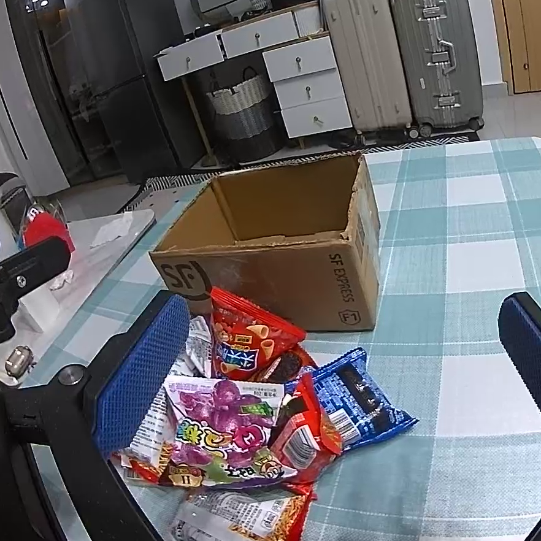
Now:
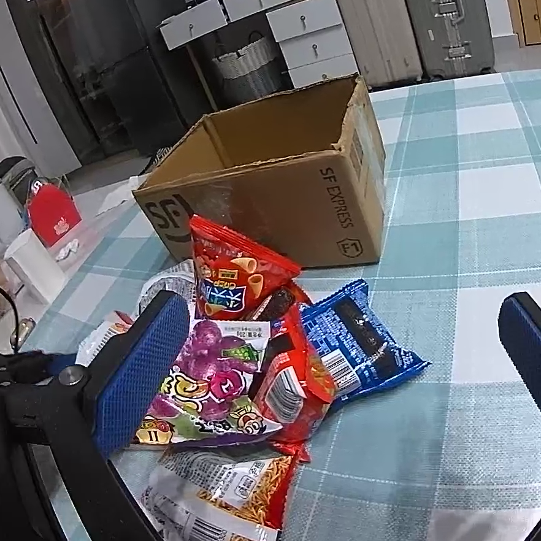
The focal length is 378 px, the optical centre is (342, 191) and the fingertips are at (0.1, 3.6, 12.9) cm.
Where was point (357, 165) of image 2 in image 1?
[360, 248]
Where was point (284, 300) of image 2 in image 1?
[292, 362]
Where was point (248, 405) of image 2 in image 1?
[268, 455]
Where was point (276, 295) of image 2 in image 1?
[284, 358]
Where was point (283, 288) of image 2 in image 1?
[291, 351]
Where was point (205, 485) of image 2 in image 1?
[235, 520]
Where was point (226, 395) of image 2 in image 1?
[249, 446]
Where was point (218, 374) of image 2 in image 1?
[240, 428]
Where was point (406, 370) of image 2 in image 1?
[398, 426]
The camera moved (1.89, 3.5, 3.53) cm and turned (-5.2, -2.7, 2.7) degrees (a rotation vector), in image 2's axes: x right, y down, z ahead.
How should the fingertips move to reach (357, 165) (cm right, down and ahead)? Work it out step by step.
Same point in image 1: (360, 248)
Lens distortion: small
Corrected for the turn = (360, 248) rotated by (5.2, 2.7, -2.7) degrees = (380, 212)
Parallax in y = 212 - 165 = 47 px
Pixels from centre = 212 - 191 = 21 px
Depth = (focal length · move down - pixels from centre · move ahead) / parallax = (378 · 3.5 - 21 · 3.53) / 47 = (1323 - 74.13) / 47 = 1248.87 / 47 = 26.6 cm
Right of the camera = (x - centre x) · depth / focal length = (357 - 342) · 26.6 / 378 = 1.1 cm
Down from the camera = (y - centre y) · depth / focal length = (165 - 191) · 26.6 / 378 = -1.8 cm
From the fingertips = (right, down, depth) - fingertips = (1.1, -1.8, 26.6) - (0.1, 3.6, 12.9) = (1.0, -5.4, 13.7) cm
Would closing now pinch that exact spot? no
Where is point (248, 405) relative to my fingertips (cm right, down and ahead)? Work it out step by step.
Same point in image 1: (268, 455)
Lens distortion: large, but it mostly cancels out here
Corrected for the turn = (268, 455) rotated by (5.2, 2.7, -2.7) degrees = (301, 408)
Parallax in x = 301 - 248 = 53 px
Pixels from centre = 301 - 342 = -41 px
Depth = (focal length · move right - pixels from centre · move ahead) / parallax = (378 · 1.89 - (-41) · 3.53) / 53 = (714.42 - (-144.73)) / 53 = 859.15 / 53 = 16.2 cm
Right of the camera ≈ -4.7 cm
Down from the camera ≈ 10.7 cm
From the fingertips = (right, down, depth) - fingertips = (-4.7, 10.7, 16.2) - (0.1, 3.6, 12.9) = (-4.8, 7.1, 3.3) cm
Would closing now pinch that exact spot? no
